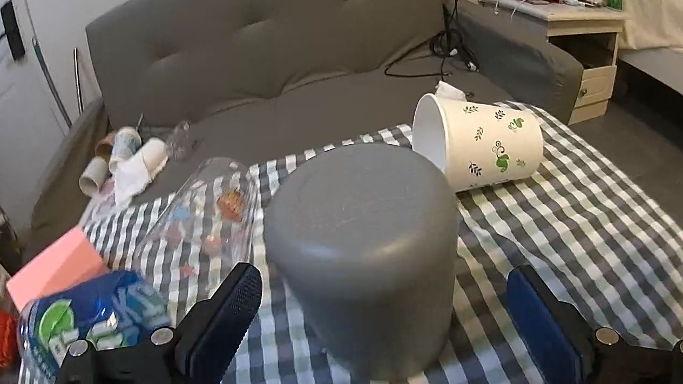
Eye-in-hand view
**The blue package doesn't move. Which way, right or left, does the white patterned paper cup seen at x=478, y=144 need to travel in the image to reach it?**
left

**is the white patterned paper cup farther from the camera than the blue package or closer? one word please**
farther

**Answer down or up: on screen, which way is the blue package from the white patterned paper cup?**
down

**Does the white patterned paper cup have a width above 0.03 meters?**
yes

